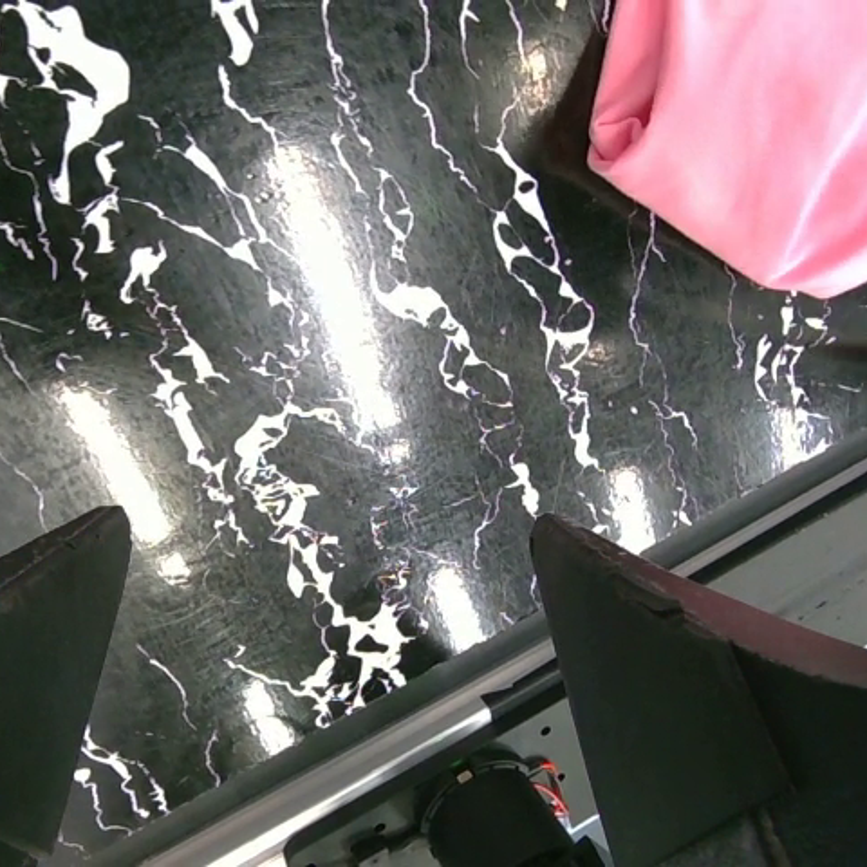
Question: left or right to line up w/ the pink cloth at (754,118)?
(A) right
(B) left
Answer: A

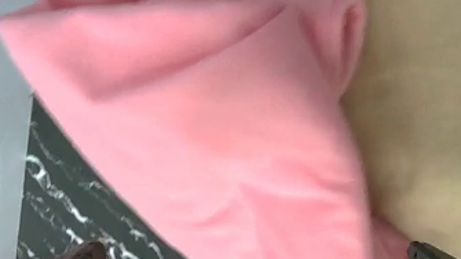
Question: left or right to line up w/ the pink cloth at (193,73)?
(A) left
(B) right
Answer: A

